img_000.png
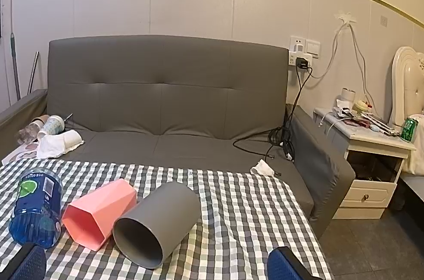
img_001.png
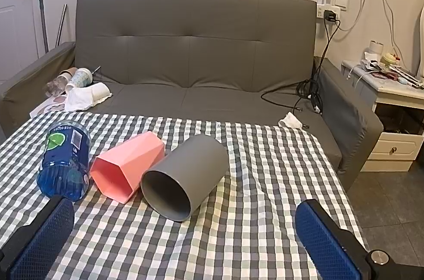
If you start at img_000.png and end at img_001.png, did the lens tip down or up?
down
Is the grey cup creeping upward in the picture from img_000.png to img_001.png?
yes
